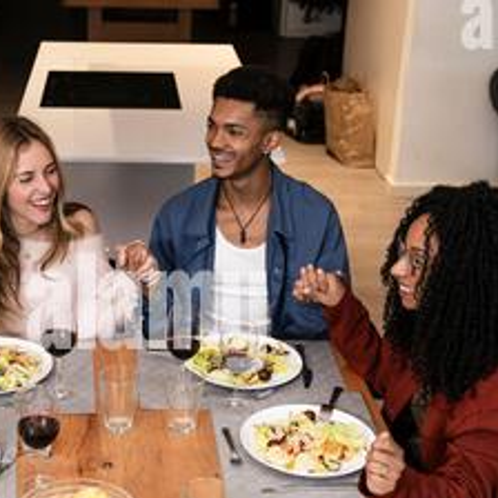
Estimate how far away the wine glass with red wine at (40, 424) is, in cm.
198.7
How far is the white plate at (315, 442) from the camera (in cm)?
210.0
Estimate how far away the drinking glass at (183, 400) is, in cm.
214.3
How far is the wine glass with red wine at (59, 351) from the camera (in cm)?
231.2
